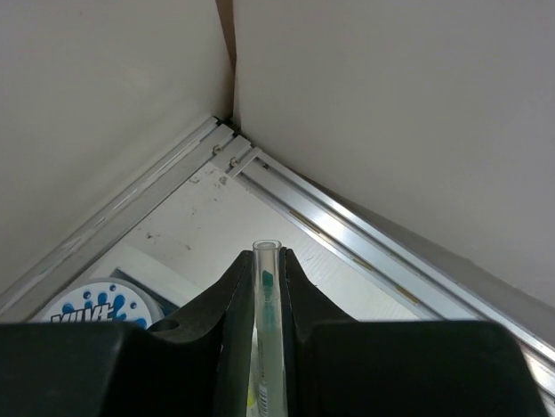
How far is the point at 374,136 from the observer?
13.45 inches

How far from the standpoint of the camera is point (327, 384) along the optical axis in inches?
1.26

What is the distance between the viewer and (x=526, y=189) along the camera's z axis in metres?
0.28

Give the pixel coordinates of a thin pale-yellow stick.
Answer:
(268, 303)

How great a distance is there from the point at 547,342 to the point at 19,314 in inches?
20.63

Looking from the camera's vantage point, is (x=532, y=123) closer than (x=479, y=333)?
No

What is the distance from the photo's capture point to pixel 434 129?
297 mm

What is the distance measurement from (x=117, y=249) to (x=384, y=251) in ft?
0.92

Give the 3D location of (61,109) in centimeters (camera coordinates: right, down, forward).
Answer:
(-17.2, -7.9, 28.0)

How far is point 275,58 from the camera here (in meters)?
0.36

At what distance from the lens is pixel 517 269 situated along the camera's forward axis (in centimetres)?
33.9

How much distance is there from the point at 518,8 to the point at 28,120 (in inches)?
13.45

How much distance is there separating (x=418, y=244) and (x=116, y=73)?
0.35m

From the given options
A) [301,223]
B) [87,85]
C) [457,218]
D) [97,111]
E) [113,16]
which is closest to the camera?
[113,16]

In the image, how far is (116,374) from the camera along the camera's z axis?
3.2 cm

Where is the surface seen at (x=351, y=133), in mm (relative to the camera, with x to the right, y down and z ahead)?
(75, -76, 356)

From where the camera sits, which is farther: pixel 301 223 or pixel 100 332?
pixel 301 223

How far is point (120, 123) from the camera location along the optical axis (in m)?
0.34
